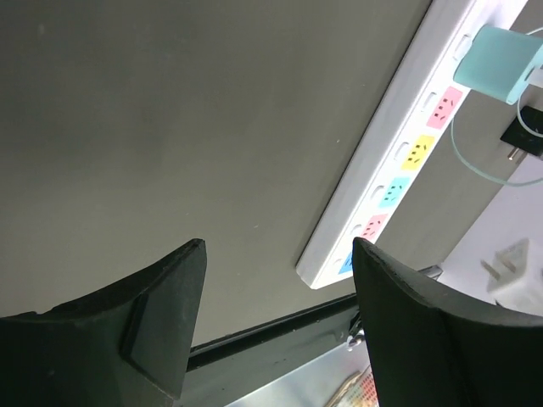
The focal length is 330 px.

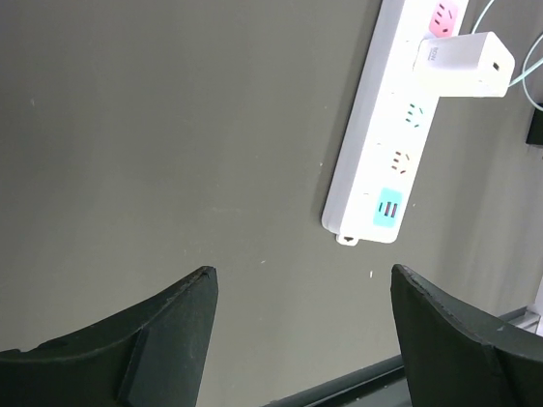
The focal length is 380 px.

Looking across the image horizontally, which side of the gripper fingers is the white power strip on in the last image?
right
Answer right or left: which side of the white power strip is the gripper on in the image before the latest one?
left
